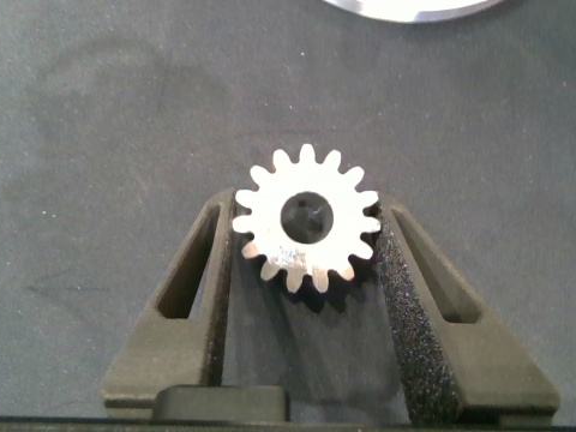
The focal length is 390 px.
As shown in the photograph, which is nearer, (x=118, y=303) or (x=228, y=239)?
(x=228, y=239)

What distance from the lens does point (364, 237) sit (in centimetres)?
12.0

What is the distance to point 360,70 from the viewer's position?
5.69 inches

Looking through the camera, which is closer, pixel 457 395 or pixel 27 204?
pixel 457 395

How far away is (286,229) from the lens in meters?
0.12

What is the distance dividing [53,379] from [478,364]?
12.9cm

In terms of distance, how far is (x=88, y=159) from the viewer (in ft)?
0.44

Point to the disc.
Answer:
(407, 9)

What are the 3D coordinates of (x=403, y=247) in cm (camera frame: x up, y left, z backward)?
(-0.8, -2.8, -9.7)

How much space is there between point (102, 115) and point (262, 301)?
8.7 centimetres

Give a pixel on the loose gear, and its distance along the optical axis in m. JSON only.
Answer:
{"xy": [307, 221], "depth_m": 0.127}

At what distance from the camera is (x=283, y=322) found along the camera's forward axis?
0.13m

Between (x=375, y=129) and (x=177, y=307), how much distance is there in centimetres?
9.6

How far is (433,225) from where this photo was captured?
142 mm

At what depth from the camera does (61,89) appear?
0.14m

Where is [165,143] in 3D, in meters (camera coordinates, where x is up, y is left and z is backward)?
(0.026, 0.044, -0.136)

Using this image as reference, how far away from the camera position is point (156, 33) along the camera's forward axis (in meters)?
0.14

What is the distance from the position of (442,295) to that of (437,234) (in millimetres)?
54

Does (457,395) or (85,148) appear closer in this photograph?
(457,395)
